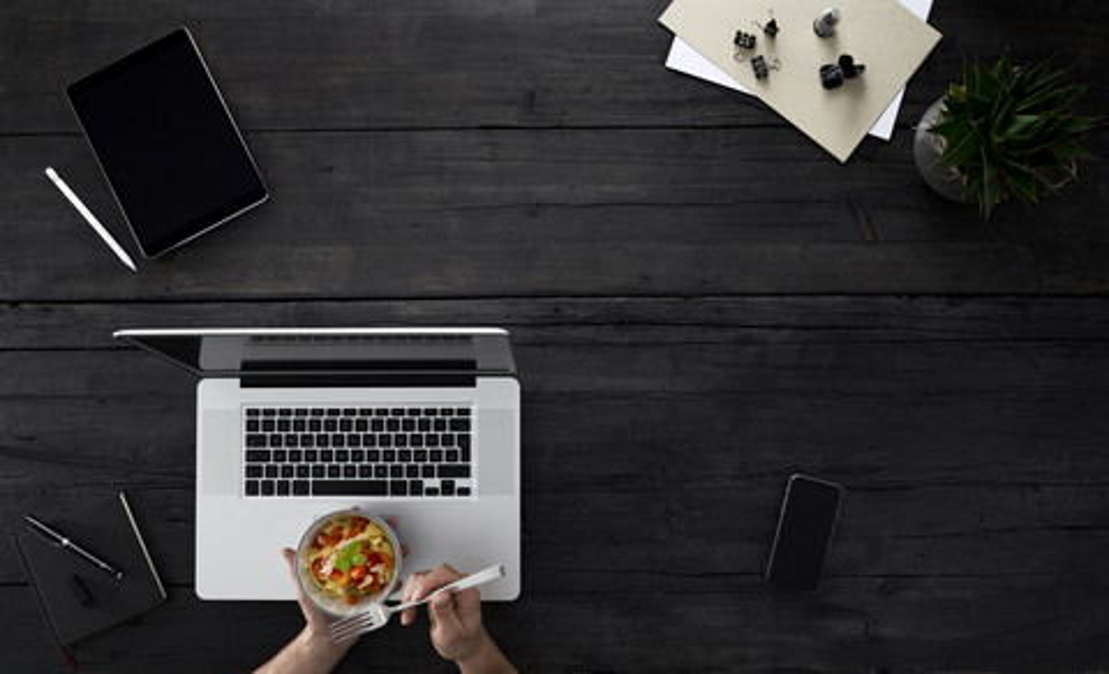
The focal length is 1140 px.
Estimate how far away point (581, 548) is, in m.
1.44
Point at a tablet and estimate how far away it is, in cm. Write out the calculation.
Location: (167, 144)
Edges: (125, 56), (206, 229)
Size in the image = sqrt((206 - 125)^2 + (229 - 56)^2) = 191 px
True size ≈ 23.8 cm
Depth = focal length * true size / size in the image = 1140 * 23.8 / 191 = 142.1 cm
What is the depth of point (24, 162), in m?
1.47
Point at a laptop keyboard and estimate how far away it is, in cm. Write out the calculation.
Location: (359, 451)
Edges: (246, 451), (470, 451)
Size in the image = 470 - 246 = 224 px
True size ≈ 27.6 cm
Depth = focal length * true size / size in the image = 1140 * 27.6 / 224 = 140.5 cm
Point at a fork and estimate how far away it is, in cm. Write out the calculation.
Location: (386, 612)
Edges: (329, 633), (502, 568)
Size in the image = sqrt((502 - 329)^2 + (633 - 568)^2) = 185 px
True size ≈ 21.9 cm
Depth = focal length * true size / size in the image = 1140 * 21.9 / 185 = 135.0 cm
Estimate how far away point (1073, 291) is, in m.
1.45
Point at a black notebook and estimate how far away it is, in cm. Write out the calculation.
Location: (91, 582)
Edges: (47, 622), (132, 518)
Size in the image = sqrt((132 - 47)^2 + (622 - 518)^2) = 134 px
True size ≈ 16.8 cm
Depth = focal length * true size / size in the image = 1140 * 16.8 / 134 = 142.9 cm
